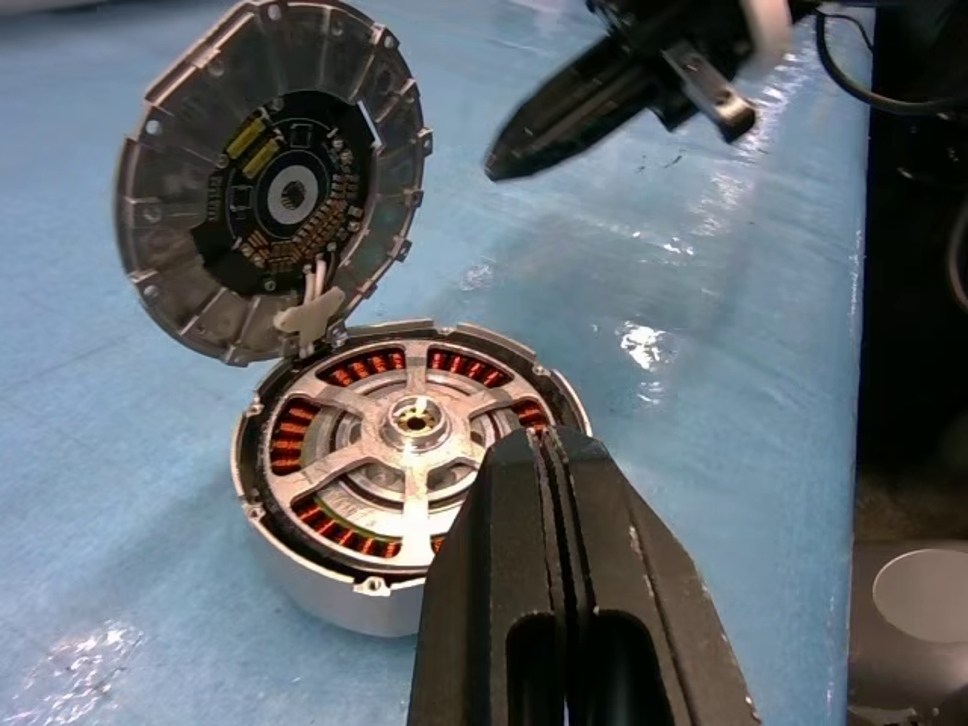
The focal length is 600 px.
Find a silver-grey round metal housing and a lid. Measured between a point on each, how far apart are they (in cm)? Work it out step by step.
Silver-grey round metal housing: at (357, 460), depth ≈ 14.9 cm
Lid: at (269, 167), depth ≈ 14.4 cm
Gap across the image ≈ 7.5 cm
Depth gap = 14.9 - 14.4 = 0.5 cm
Distance = √(gap across the image² + depth gap²) = √(7.5² + 0.5²) = 7.5 cm
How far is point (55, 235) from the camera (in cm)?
27.1
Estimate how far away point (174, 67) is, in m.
0.113
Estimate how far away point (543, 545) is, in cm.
7.0
